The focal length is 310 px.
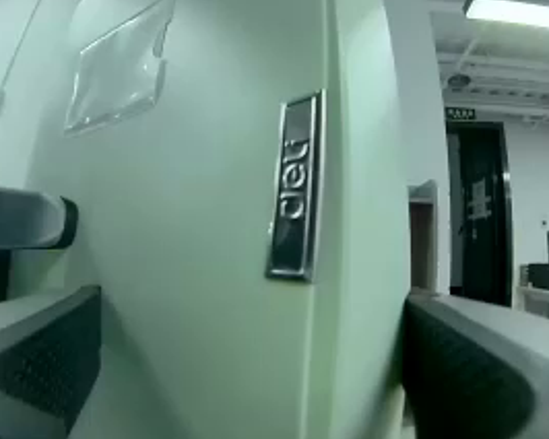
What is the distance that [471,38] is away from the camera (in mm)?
2272

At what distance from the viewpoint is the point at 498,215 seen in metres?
3.600

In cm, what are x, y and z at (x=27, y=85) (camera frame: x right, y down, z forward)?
(-118.7, -57.1, 113.0)

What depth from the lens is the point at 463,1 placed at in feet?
5.730

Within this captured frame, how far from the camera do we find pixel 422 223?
0.829 meters

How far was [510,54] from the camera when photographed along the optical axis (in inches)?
98.00

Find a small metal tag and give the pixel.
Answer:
(294, 188)

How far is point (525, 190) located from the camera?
3.524 metres

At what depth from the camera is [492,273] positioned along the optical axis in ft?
11.947

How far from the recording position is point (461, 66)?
107.15 inches
